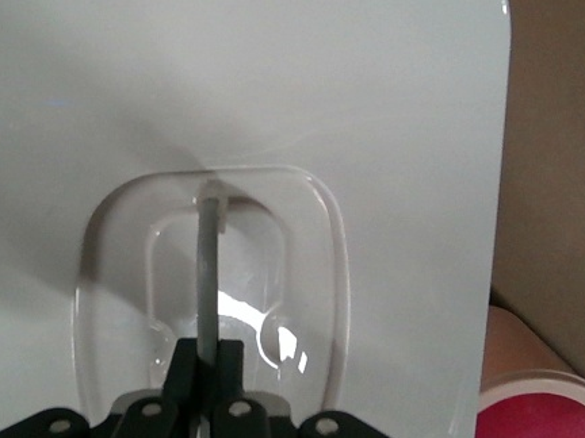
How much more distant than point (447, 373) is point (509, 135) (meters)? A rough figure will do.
approximately 0.19 m
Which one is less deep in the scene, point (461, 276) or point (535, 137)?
point (461, 276)
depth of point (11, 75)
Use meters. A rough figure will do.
approximately 0.18 m
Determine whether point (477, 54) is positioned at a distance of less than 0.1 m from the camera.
no
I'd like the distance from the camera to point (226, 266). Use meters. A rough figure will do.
approximately 0.22 m
